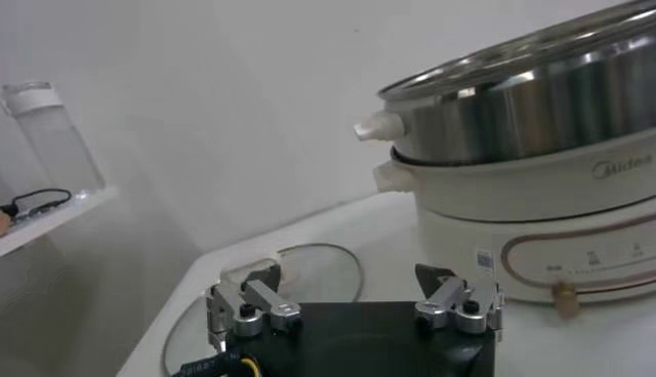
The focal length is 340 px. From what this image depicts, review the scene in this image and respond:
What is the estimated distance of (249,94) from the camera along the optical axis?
662 millimetres

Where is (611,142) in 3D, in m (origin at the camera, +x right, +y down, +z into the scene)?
(0.190, -0.033, 0.226)

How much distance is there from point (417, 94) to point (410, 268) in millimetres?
233

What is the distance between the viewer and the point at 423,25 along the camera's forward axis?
64.8 centimetres

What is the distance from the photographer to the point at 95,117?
657 mm

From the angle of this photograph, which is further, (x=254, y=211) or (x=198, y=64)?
(x=254, y=211)

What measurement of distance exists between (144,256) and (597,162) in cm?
80.2

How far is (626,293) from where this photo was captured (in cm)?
26.6

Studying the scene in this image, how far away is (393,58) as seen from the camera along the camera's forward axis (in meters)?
0.66

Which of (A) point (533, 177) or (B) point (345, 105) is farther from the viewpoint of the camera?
(B) point (345, 105)

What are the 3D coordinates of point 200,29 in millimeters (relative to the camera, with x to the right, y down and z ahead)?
(-245, -304, 625)

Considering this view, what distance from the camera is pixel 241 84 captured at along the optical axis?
2.151 feet

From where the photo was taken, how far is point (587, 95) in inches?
8.70

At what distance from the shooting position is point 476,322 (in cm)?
14.3

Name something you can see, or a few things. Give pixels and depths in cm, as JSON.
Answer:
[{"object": "cover", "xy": [309, 271], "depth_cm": 50.5}]

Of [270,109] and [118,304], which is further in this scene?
[118,304]

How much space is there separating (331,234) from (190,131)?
1.154 feet

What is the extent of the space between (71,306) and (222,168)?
1.605ft
